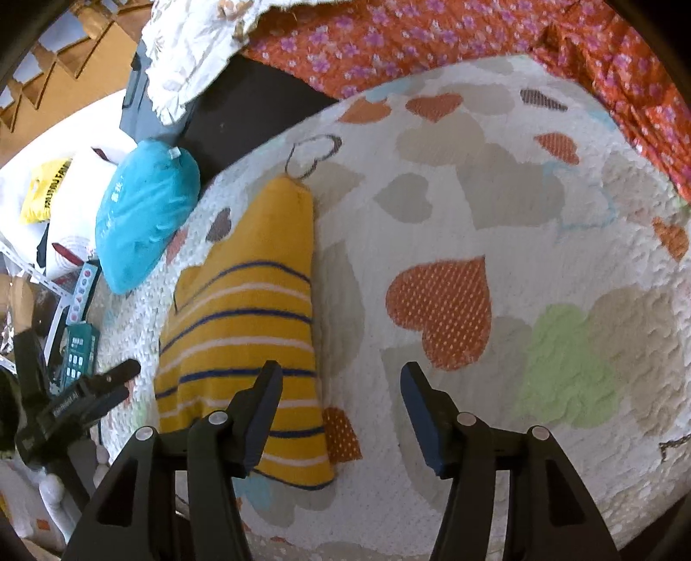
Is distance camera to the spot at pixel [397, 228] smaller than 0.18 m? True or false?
false
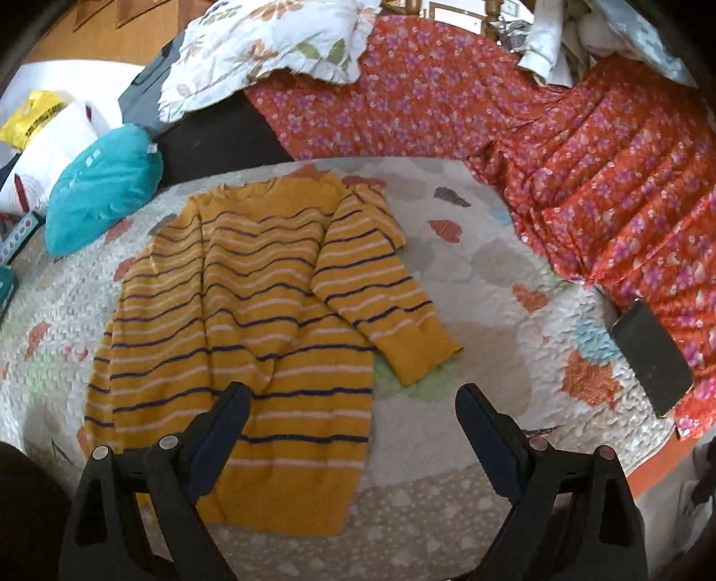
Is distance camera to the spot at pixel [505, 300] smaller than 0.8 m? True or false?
true
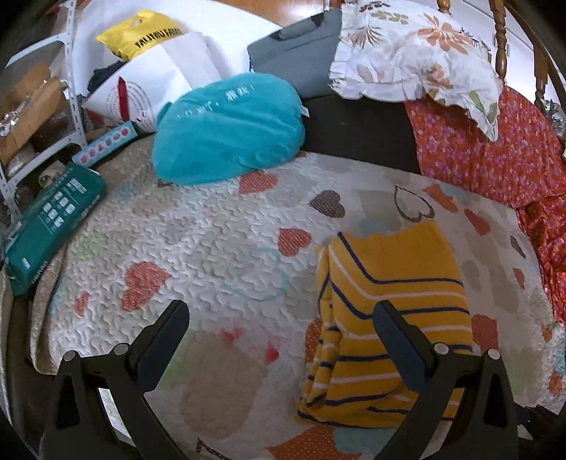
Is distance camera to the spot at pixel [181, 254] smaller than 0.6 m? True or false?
true
